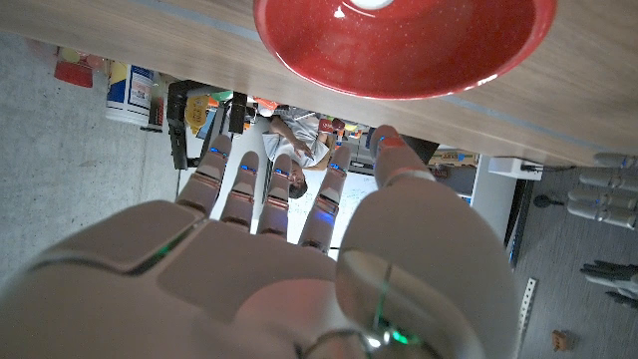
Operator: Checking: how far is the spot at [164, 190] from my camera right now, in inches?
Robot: 68.2 inches
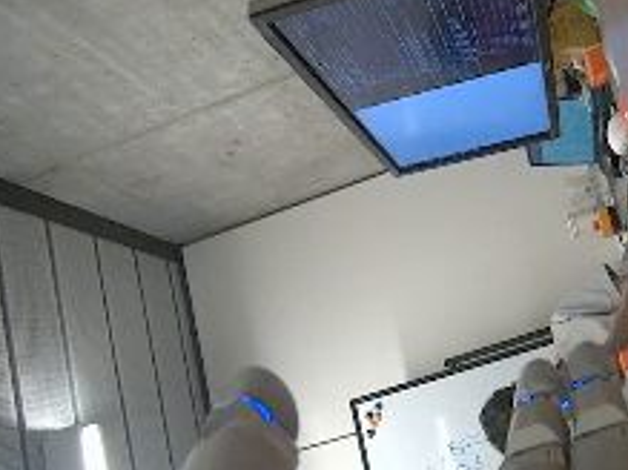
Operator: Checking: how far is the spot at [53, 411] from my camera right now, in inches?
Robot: 77.1 inches
